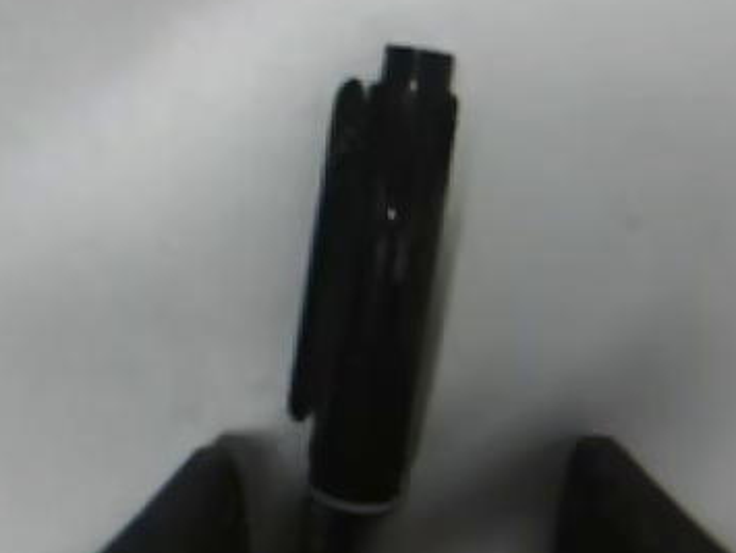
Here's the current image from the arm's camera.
- The pen seen at column 380, row 268 and pixel column 687, row 255: distance? (Unit: cm)
- Roughly 3.1 centimeters
- Please report the distance between the lens and pixel column 494, row 69. (Unit: cm)
- Roughly 10.0 centimeters
- what's the real distance pixel column 351, row 102 to pixel column 104, row 359
(Unit: cm)
- Roughly 3.8 centimeters
- Between pixel column 515, row 543 and pixel column 494, row 69, how far is it? (Unit: cm)
- Roughly 5.1 centimeters
- please estimate depth for the pen seen at column 380, row 268
(Unit: cm)
- Roughly 10.0 centimeters
- In this picture, how far from the camera is pixel column 473, row 162? (Unit: cm)
- Roughly 10.1 centimeters
- distance from camera to pixel column 687, row 255? (Unit: cm)
- Roughly 10.0 centimeters
- What is the true 3D distance from pixel column 492, row 224 to pixel column 473, row 162? (Unit: cm)
- Roughly 0.7 centimeters
